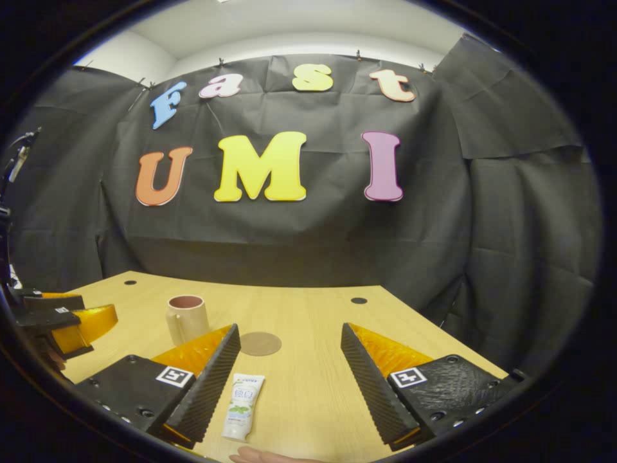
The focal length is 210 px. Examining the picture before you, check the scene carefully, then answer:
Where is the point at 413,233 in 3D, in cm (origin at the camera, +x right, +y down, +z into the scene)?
(39.9, 0.5, 71.1)

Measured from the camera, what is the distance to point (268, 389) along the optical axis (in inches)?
8.73

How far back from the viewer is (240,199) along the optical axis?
73.4 cm

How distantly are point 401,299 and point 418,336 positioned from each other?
0.38 m

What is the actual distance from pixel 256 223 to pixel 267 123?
0.50m

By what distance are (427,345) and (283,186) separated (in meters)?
0.71

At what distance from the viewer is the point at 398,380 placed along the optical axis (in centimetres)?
6.1

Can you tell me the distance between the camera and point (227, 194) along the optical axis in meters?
0.73

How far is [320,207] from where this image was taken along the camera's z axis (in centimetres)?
72.1

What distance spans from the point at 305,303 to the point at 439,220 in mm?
607

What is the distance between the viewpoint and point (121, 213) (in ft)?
2.29

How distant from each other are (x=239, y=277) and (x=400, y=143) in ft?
2.83

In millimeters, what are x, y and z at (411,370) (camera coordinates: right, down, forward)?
(51, 73, 66)

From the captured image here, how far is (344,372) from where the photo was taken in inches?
10.68

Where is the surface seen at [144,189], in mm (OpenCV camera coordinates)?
(-757, -233, 719)

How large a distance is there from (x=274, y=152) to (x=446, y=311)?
3.480 ft

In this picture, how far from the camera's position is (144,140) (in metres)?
0.74

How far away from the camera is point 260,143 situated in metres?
0.75
